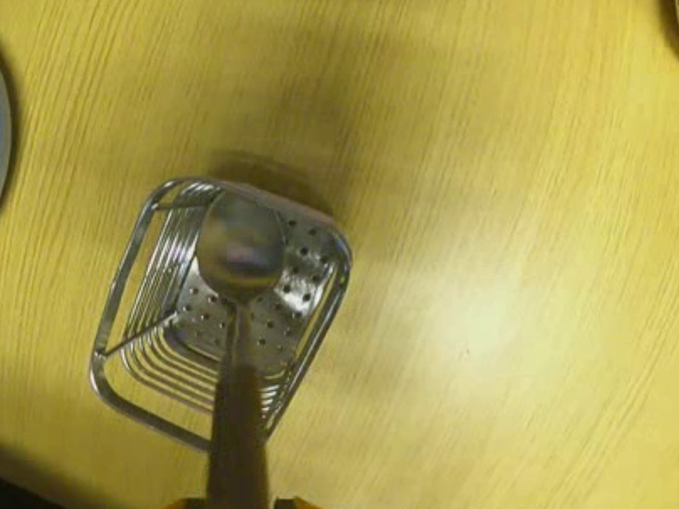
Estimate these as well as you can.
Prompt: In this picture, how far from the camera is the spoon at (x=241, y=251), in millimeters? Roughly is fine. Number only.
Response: 256

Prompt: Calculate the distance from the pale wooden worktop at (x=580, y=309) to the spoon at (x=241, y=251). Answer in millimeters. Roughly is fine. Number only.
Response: 175

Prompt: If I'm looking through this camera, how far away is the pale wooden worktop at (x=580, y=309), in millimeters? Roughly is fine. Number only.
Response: 265

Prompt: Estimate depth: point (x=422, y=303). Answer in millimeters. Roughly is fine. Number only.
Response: 268

